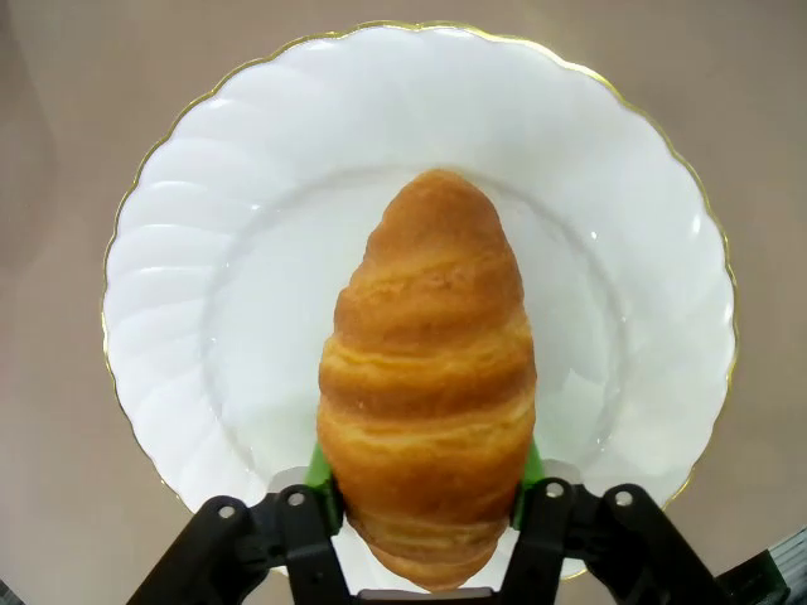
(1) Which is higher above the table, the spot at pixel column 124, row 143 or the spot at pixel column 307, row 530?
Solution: the spot at pixel column 307, row 530
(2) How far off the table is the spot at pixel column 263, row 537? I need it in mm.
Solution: approx. 66 mm
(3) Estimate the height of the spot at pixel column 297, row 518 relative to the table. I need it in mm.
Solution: approx. 63 mm
